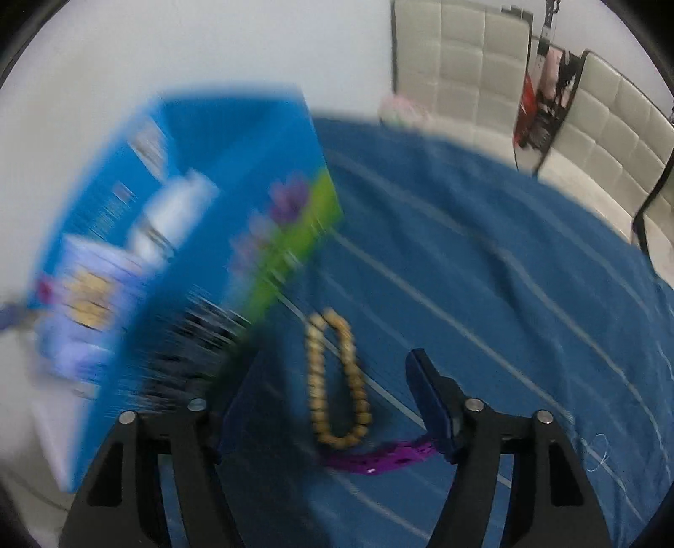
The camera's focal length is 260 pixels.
[request] Where along the depth axis is the purple tassel @ (379, 458), counting from the camera in centimeters? Tell me briefly.
[reply] I'd estimate 13.4cm.
[request] Does the camera see the spot at pixel (480, 278) at a greater distance than the spot at pixel (204, 82)?
[reply] no
[request] Please determine how far apart the spot at pixel (204, 82) and the purple tassel @ (379, 458) are. [centimeters] Tell me briefly.
[reply] The distance is about 46.1cm.
[request] is the spot at pixel (199, 123) closer than 44cm to the camera
[reply] yes
